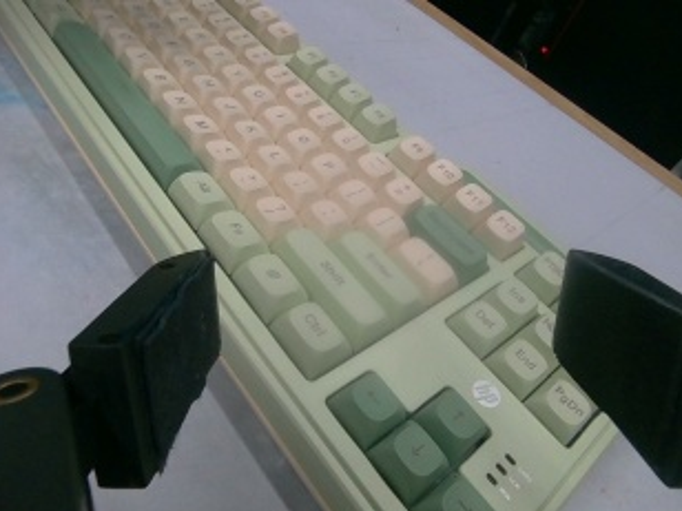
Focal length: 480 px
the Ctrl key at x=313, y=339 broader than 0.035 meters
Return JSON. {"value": false}
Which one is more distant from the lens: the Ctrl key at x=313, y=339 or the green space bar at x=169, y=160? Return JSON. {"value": "green space bar"}
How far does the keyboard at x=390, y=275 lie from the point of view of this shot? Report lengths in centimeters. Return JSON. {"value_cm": 17.6}
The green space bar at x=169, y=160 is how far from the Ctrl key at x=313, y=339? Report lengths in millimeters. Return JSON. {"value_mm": 93}
